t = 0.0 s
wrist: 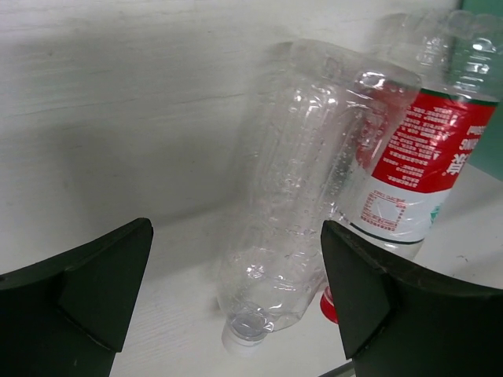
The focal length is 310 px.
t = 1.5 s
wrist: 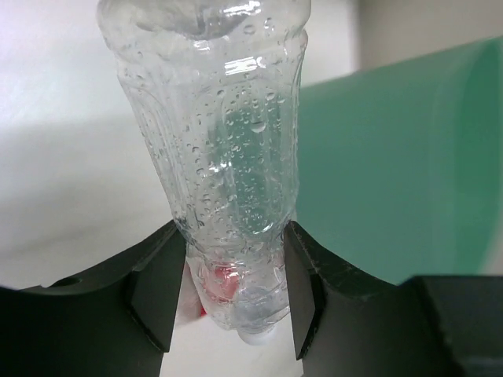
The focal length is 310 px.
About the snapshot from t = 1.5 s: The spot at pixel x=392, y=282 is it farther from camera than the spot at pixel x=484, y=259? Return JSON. {"answer": false}
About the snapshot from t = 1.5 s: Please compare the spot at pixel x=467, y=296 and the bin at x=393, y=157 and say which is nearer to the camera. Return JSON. {"answer": "spot at pixel x=467, y=296"}
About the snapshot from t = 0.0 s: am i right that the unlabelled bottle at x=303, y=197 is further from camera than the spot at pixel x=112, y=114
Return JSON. {"answer": true}
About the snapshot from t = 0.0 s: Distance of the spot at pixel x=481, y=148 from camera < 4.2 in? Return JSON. {"answer": false}
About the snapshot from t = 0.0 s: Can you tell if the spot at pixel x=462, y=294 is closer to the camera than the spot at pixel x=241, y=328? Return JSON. {"answer": true}
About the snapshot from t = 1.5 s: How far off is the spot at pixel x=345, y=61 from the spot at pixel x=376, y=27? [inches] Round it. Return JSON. {"answer_in": 6}
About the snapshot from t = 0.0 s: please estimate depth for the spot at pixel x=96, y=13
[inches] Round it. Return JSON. {"answer_in": 5}
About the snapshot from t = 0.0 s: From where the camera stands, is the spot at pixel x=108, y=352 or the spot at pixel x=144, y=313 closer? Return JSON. {"answer": "spot at pixel x=108, y=352"}
